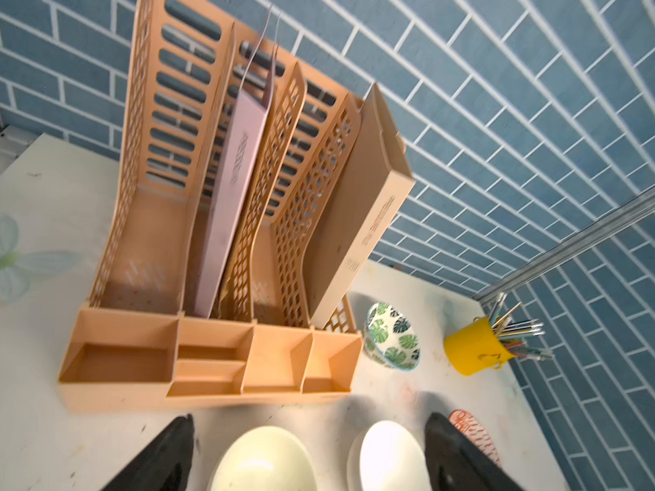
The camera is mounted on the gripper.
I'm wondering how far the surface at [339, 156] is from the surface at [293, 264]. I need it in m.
0.170 meters
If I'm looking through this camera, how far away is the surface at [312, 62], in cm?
39.7 centimeters
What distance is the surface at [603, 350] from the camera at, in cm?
66.9 centimeters
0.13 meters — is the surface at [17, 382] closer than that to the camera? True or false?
False
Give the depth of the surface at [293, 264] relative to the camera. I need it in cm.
44.1 centimeters
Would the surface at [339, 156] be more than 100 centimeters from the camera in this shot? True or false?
False
